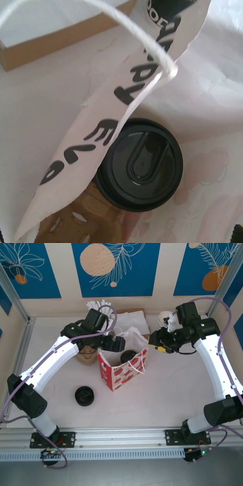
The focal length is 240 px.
- After going 12cm forward, am I still short of the brown cardboard cup holder located at [75, 242]? Yes or no?
= yes
- What move in the plane perpendicular to the gripper's axis makes the tool tip face the brown cardboard cup holder located at [75, 242] head-on in cm? Use signs: + is left and down.
= (4.9, 17.4)
